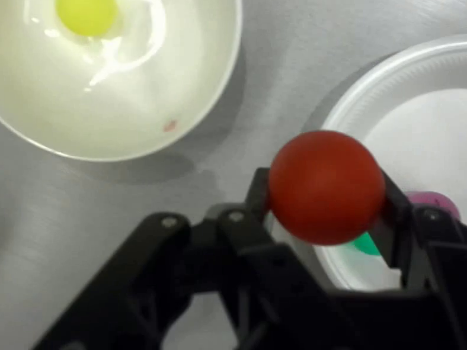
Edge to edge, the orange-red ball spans 3.8 centimetres.
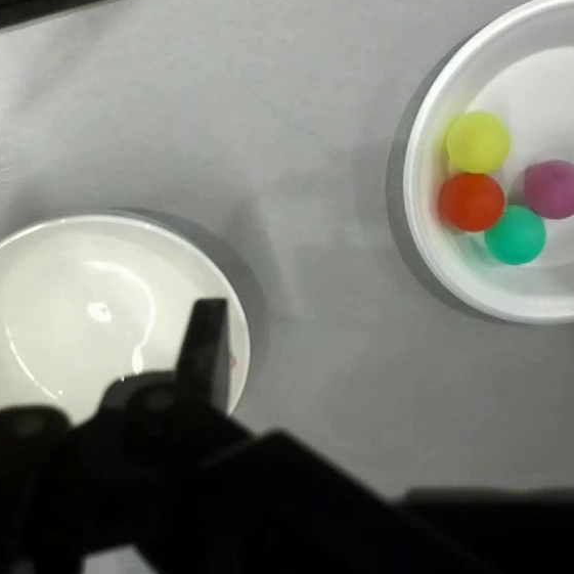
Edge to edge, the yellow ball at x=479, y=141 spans 4.0 centimetres.
